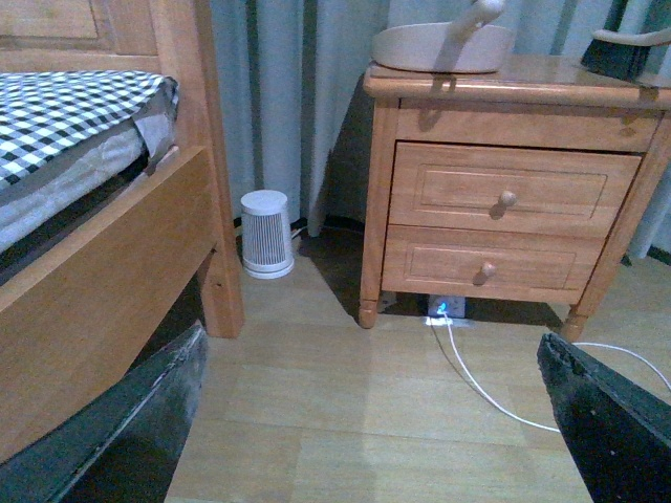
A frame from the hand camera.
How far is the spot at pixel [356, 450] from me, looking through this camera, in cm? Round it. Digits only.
66

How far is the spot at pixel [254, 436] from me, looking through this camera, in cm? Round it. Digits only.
68

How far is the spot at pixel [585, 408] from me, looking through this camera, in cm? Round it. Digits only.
8

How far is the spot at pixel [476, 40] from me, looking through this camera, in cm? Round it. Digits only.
63

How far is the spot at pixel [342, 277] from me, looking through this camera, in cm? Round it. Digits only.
106

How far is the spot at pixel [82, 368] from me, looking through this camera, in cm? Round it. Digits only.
36

